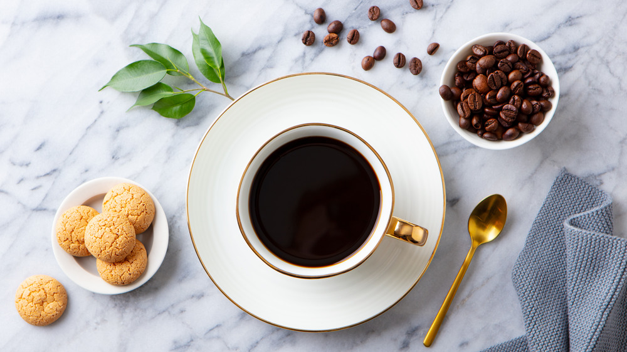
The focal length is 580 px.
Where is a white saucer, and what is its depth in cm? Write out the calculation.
Location: (234, 160)
Endpoints: (271, 324), (354, 79)
Apparent size = sqrt((354 - 271)^2 + (324 - 79)^2) = 259 px
Actual size ≈ 19.5 cm
Depth = focal length * actual size / apparent size = 580 * 19.5 / 259 = 43.7 cm
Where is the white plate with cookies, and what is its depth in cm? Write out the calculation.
Location: (140, 227)
Endpoints: (69, 193), (147, 280)
Apparent size = sqrt((147 - 69)^2 + (280 - 193)^2) = 117 px
Actual size ≈ 9.5 cm
Depth = focal length * actual size / apparent size = 580 * 9.5 / 117 = 47.1 cm
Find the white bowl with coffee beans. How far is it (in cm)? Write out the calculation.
Location: (500, 90)
Endpoints: (442, 106), (556, 75)
Apparent size = sqrt((556 - 442)^2 + (106 - 75)^2) = 118 px
Actual size ≈ 9.2 cm
Depth = focal length * actual size / apparent size = 580 * 9.2 / 118 = 45.2 cm
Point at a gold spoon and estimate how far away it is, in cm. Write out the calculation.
Location: (479, 236)
Endpoints: (425, 345), (499, 194)
Apparent size = sqrt((499 - 425)^2 + (345 - 194)^2) = 168 px
Actual size ≈ 13.9 cm
Depth = focal length * actual size / apparent size = 580 * 13.9 / 168 = 48.0 cm
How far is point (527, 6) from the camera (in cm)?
48.7
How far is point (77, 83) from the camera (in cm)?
49.7
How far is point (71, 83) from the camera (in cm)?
49.7
